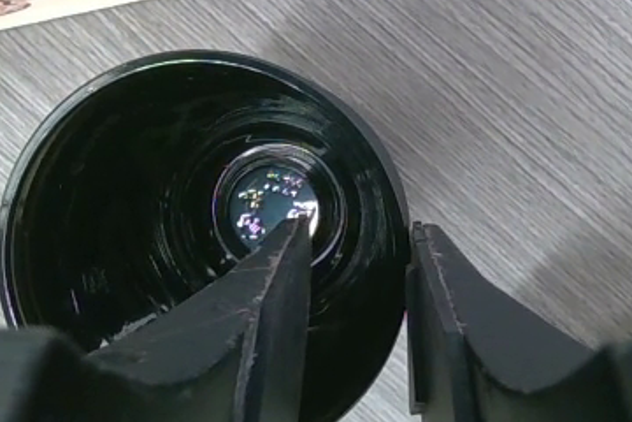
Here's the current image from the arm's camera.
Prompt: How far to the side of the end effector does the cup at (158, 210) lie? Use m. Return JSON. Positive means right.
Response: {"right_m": -0.057}

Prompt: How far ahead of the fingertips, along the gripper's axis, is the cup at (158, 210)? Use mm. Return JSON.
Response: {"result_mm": 30}

